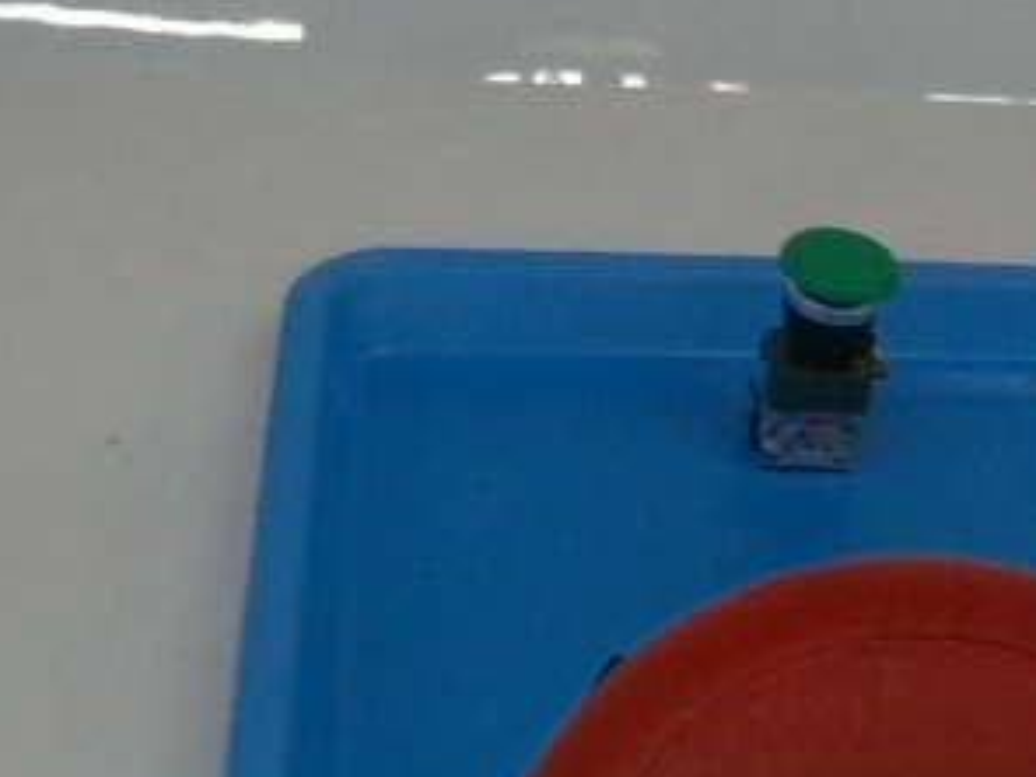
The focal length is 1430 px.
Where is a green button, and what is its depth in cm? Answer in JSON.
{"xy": [845, 271], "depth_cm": 43.1}
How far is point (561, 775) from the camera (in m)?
0.07
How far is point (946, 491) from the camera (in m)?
0.47
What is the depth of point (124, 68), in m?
0.65
